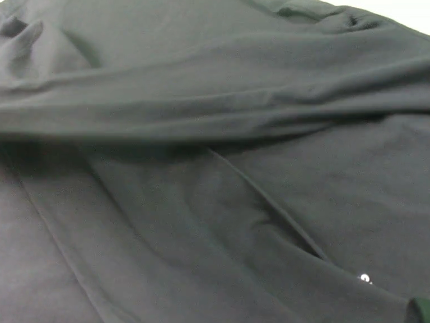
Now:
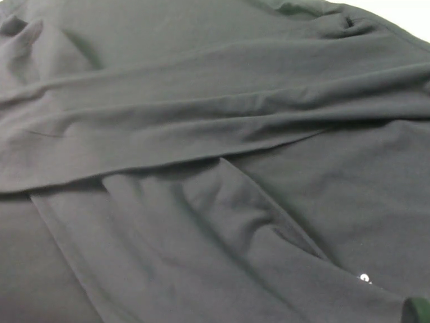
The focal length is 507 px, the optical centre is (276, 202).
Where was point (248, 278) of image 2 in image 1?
[248, 278]
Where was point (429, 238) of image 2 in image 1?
[429, 238]
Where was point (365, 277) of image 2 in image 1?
[365, 277]
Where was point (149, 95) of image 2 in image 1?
[148, 94]
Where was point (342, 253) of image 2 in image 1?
[342, 253]
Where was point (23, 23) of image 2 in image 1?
[23, 24]
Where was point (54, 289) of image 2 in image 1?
[54, 290]
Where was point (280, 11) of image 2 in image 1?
[279, 14]
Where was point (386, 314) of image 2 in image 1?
[387, 315]
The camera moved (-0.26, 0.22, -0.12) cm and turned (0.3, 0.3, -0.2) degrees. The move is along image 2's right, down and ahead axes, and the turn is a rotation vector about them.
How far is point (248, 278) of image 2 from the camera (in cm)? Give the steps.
Same point in image 1: (248, 278)
Lens distortion: small
With the camera's turn undone = (248, 278) rotated by (-0.3, -0.3, 0.2) degrees = (245, 281)
Parallax in x = 245 − 248 = -3 px, too small to triangulate
Estimated depth ≈ 39.9 cm
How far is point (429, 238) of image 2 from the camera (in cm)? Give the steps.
Same point in image 1: (429, 238)
Lens distortion: small
With the camera's turn undone = (429, 238) rotated by (-0.3, -0.3, 0.2) degrees = (426, 241)
Parallax in x = 426 − 429 = -3 px, too small to triangulate
Estimated depth ≈ 40.0 cm
